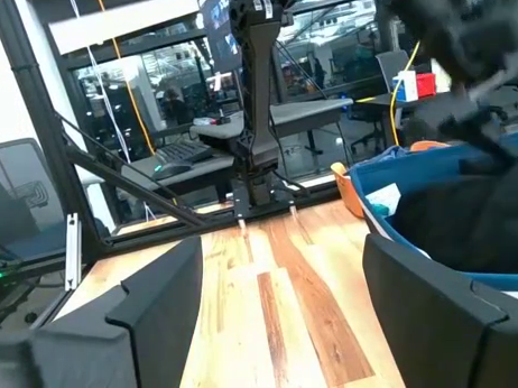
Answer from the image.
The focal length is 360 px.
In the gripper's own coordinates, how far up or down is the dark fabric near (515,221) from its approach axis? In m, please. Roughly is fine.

The up/down move of the end effector in its own frame that lines it up with the dark fabric near (515,221) is 0.07 m down.

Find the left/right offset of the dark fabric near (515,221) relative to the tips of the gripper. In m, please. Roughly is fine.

0.20 m right to line up with the dark fabric near (515,221).

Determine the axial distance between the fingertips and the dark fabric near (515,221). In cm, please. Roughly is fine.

Something like 16 cm.

